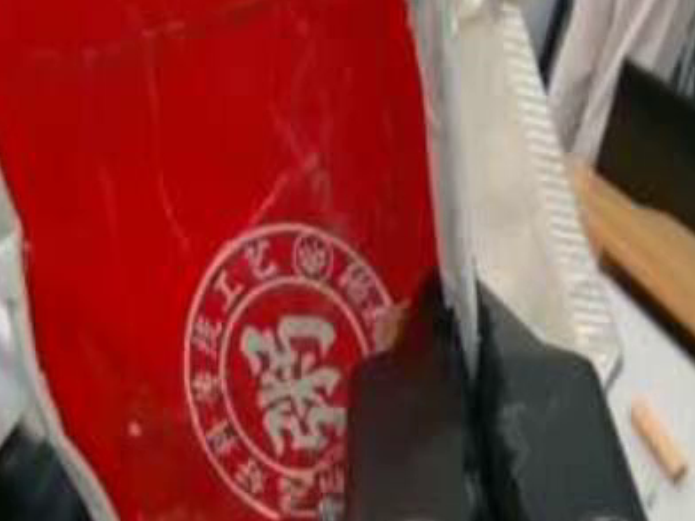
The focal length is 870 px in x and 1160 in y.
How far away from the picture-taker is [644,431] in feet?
3.89

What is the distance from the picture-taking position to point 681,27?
221.3 centimetres

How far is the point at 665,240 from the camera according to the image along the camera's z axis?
1.48 metres

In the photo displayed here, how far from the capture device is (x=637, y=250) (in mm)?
1344
